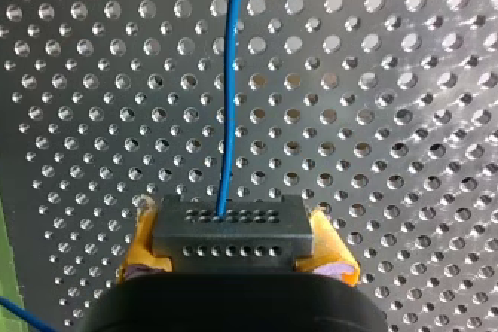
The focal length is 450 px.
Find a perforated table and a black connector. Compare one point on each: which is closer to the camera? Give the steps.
Perforated table: at (428, 124), depth ≈ 24.8 cm
Black connector: at (231, 230), depth ≈ 11.6 cm
Depths: 11.6 < 24.8
Answer: black connector
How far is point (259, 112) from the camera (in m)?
0.264
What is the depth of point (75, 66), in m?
0.268
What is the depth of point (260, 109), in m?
0.262
